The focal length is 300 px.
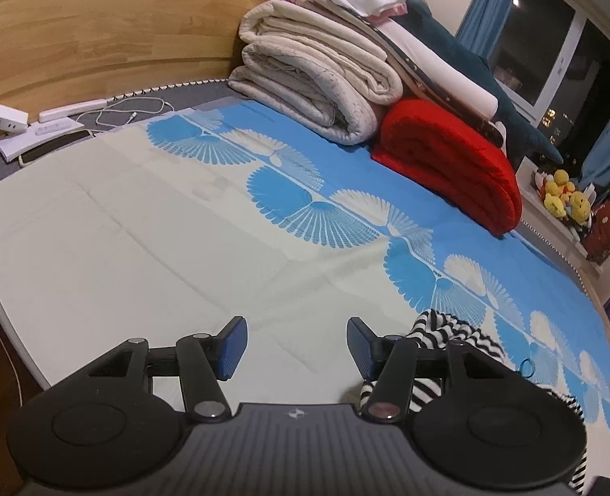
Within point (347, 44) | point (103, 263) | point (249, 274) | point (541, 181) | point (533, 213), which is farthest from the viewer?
point (541, 181)

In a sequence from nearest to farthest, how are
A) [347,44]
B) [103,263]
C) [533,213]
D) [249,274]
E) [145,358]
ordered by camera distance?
1. [145,358]
2. [103,263]
3. [249,274]
4. [347,44]
5. [533,213]

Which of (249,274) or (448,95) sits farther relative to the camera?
(448,95)

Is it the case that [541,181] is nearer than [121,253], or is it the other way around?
[121,253]

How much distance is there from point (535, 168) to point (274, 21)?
208.1 centimetres

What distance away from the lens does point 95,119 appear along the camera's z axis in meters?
0.511

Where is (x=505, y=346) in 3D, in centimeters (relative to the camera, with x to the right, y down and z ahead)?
(40.8, 19.8, 47.4)

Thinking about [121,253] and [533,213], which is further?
[533,213]

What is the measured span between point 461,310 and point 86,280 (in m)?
0.608

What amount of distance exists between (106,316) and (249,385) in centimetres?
17.4

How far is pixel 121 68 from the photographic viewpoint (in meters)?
0.574

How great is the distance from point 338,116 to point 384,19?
1.405ft

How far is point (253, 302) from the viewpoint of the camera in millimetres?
356

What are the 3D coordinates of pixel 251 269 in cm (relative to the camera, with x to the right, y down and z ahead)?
(-7.2, 2.8, 39.6)

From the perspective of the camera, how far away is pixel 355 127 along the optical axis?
0.837m

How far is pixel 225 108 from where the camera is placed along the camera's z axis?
2.574 ft

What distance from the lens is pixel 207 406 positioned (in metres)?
0.059

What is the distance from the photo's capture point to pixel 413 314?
1.460ft

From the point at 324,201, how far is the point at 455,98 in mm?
647

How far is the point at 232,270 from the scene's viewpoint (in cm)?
38.0

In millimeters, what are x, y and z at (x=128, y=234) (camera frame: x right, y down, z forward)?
(-242, -19, 354)

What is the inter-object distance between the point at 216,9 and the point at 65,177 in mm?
750

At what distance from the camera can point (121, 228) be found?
35.5cm
